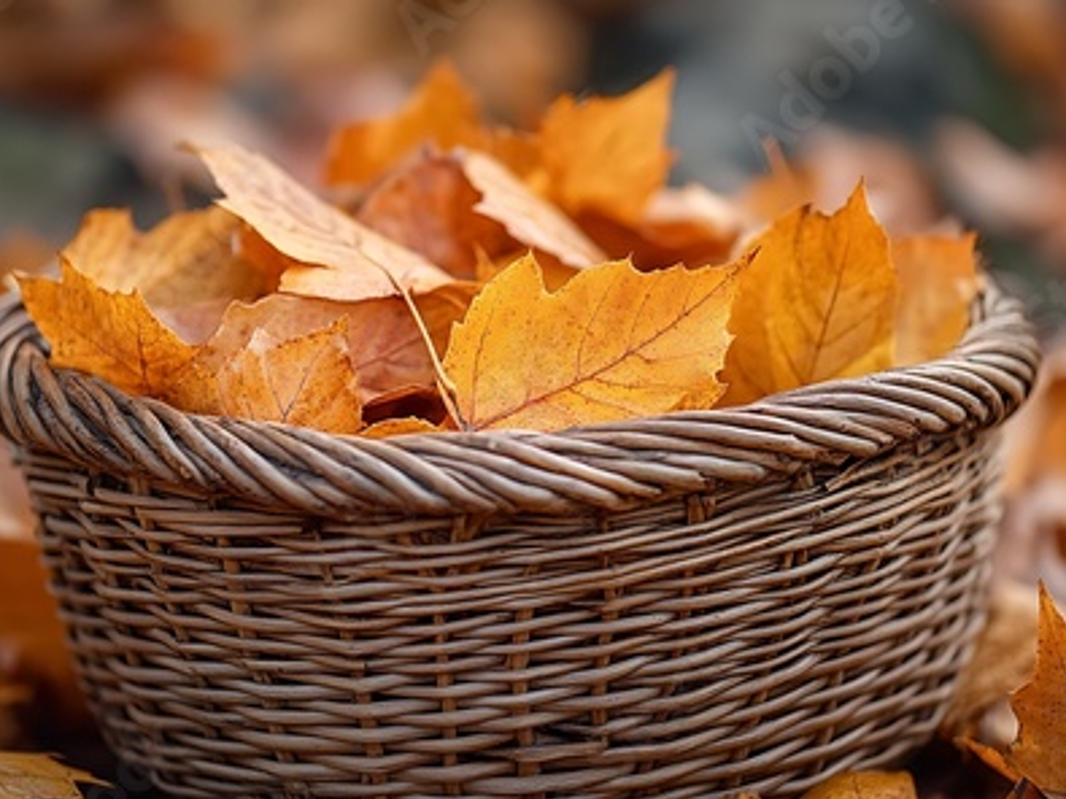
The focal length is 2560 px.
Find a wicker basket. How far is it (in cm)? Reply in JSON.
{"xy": [511, 603], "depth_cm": 74.6}
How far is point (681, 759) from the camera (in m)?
0.790
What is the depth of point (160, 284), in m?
0.853
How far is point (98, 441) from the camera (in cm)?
76.2
